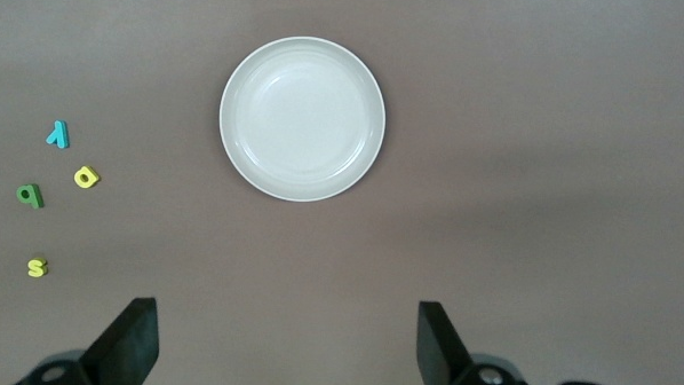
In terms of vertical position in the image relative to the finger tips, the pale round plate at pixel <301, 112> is further up.
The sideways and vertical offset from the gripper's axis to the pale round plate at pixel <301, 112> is 1.0 cm to the left and 6.0 cm up.
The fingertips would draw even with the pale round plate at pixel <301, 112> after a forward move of 39.7 cm.
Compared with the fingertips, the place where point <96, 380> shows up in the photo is lower.
